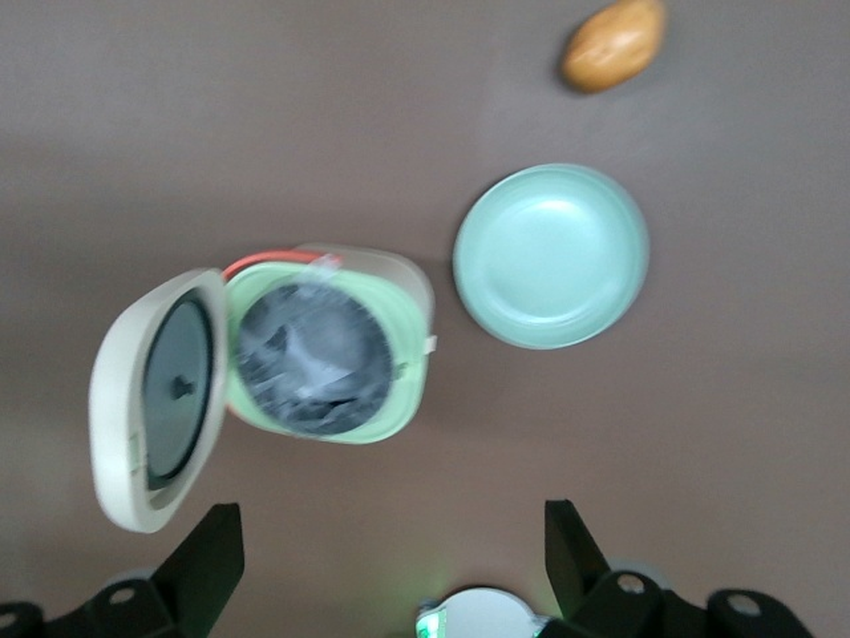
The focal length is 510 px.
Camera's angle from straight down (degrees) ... 18
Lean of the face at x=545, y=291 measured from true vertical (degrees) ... 87
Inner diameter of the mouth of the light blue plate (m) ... 0.186
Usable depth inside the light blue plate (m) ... 0.016
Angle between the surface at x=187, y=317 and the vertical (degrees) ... 3
